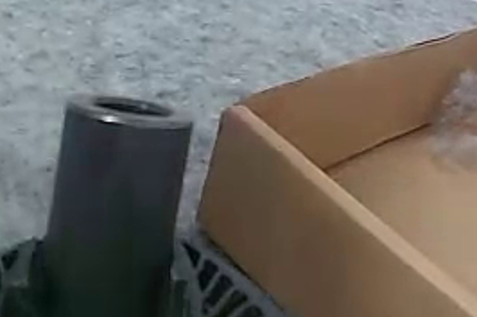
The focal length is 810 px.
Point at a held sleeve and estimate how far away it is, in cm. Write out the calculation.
Position in the image: (112, 210)
Edges: (50, 219), (172, 238)
Size in the image = √((172 − 50)² + (238 − 219)²) = 123 px
Real size ≈ 1.9 cm
Distance from the camera = focal length × real size / size in the image = 810 × 1.9 / 123 = 12.5 cm
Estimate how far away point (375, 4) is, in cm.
39.7
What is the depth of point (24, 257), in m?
0.12
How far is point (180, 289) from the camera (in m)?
0.12
